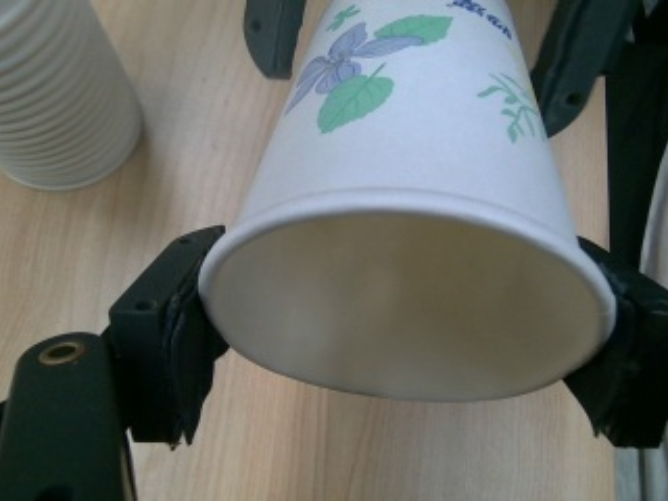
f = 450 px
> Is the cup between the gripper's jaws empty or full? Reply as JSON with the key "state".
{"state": "empty"}
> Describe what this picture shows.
A black gripper is around a white paper cup with a purple flower and green leaf print, above a light wood-grain surface with a ribbed white object to the left.
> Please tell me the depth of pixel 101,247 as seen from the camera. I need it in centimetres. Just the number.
20.5
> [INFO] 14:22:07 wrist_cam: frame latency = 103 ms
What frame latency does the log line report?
The log line reports a frame latency of 103 ms.
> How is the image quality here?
The image is a little soft and grainy, but the main objects are easy to make out.
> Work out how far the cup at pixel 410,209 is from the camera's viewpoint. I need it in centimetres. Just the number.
5.7
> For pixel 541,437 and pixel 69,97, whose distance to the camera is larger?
pixel 541,437
